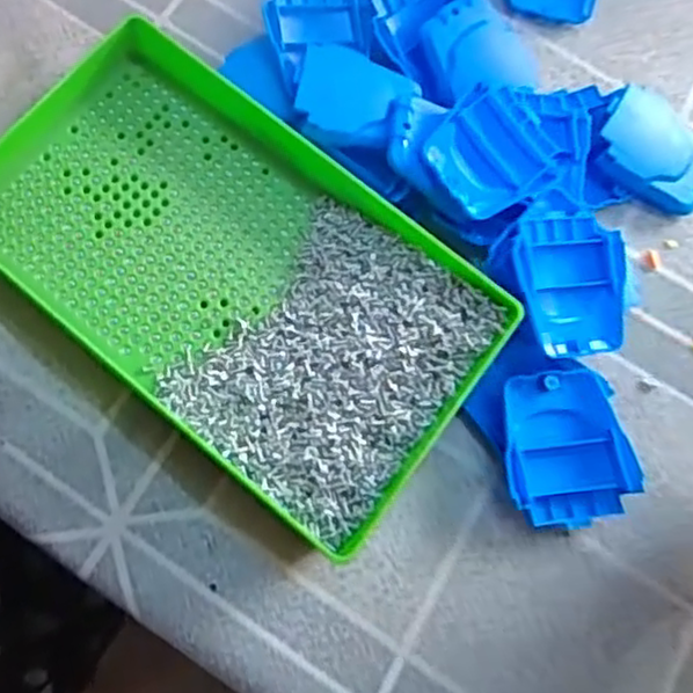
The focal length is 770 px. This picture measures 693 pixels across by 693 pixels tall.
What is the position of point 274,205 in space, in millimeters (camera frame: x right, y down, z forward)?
(-40, -73, 390)

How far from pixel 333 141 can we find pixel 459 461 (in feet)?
0.54

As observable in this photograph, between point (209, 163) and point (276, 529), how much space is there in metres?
0.18

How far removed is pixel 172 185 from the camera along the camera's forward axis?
37.7 cm

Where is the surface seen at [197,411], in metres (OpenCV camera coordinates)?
(-0.071, 0.029, 0.353)

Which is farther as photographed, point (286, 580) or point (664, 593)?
point (664, 593)

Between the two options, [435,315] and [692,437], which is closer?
[435,315]

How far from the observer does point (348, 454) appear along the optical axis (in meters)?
0.36

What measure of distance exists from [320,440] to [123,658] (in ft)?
2.58

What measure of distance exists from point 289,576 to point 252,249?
0.15 m

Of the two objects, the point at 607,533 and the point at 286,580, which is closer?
the point at 286,580

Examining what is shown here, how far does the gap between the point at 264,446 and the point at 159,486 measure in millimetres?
54

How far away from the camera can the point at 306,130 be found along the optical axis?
1.249 feet

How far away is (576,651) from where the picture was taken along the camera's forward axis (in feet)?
1.30

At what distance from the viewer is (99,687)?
3.224ft

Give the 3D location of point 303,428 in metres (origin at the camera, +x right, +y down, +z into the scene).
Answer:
(-0.024, 0.035, 0.358)

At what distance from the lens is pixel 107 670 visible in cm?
99.3

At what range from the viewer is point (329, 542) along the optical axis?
1.143ft

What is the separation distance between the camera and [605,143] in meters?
0.43

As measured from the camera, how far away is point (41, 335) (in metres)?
0.35

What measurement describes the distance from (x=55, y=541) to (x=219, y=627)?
3.22 inches
